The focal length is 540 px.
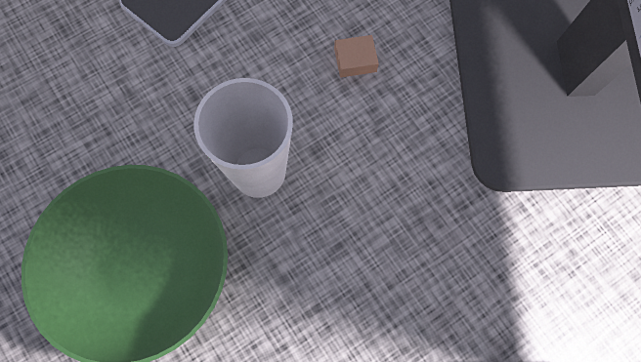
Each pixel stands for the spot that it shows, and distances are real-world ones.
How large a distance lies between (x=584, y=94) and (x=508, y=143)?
0.084 m

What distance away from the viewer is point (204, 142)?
359 millimetres

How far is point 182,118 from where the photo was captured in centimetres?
47.2

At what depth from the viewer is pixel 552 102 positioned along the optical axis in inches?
18.55

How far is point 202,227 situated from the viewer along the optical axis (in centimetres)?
42.3

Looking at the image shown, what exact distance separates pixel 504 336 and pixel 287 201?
8.11 inches

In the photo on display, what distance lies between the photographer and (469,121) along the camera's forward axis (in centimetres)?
46.6

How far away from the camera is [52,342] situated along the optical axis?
373 mm

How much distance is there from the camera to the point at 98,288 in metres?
0.424

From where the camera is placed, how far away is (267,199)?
1.483ft

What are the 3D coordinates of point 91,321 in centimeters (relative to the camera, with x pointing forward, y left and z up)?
(40.7, 17.3, -10.7)

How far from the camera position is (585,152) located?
1.503 feet

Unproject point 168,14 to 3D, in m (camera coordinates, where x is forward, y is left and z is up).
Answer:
(0.492, 0.138, 0.151)

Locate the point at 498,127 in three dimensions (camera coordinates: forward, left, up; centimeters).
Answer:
(46.4, -15.4, 4.6)
